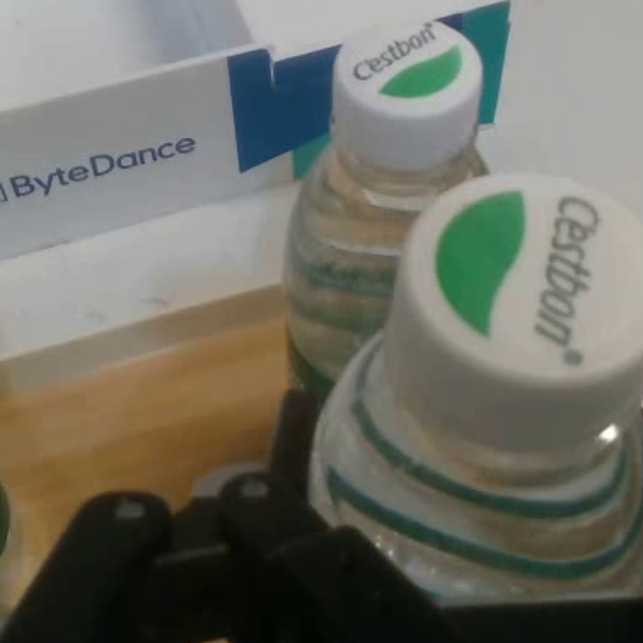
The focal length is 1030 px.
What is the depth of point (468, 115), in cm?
22.1
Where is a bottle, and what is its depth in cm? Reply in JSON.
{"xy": [498, 507], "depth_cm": 13.6}
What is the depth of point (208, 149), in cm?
42.6
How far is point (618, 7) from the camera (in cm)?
52.2
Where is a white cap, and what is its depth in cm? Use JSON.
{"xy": [406, 81], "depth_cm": 21.9}
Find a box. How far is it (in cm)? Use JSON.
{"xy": [9, 53], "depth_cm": 51.5}
